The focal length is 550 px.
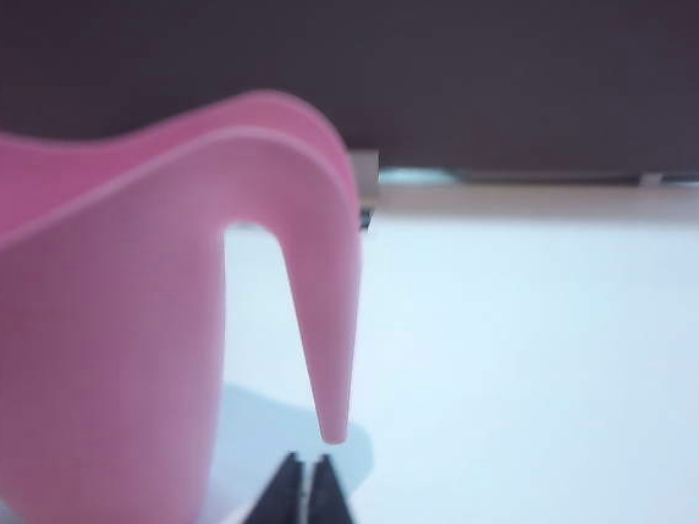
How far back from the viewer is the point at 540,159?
655 mm

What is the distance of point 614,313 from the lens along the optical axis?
0.447 m

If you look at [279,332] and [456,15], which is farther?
[456,15]

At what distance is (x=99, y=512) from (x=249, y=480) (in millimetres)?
92

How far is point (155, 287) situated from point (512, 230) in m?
0.460

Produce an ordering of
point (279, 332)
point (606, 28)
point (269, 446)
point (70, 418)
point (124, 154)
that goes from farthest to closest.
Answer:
point (606, 28) → point (279, 332) → point (269, 446) → point (124, 154) → point (70, 418)

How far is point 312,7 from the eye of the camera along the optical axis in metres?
0.595

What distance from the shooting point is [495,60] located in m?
0.601

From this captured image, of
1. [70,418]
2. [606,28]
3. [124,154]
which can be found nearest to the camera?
[70,418]

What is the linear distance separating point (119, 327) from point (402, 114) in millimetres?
516

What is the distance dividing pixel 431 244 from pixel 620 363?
0.221 metres

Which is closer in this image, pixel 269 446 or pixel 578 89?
pixel 269 446

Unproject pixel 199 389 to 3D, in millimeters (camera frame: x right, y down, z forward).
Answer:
(-64, 55, 241)

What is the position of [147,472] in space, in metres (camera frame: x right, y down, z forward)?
(-0.087, 0.091, 0.243)

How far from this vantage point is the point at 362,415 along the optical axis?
0.360 meters

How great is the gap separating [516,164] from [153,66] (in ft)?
1.432

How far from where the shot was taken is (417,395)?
37.5 cm

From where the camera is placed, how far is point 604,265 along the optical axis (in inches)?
20.17

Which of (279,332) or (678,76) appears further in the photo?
(678,76)

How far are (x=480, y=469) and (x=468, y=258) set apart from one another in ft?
0.826

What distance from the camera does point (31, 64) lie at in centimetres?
65.7

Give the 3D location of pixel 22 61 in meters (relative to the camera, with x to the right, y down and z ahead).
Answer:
(-0.380, -0.233, 0.656)

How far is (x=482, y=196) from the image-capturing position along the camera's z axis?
66.6 centimetres
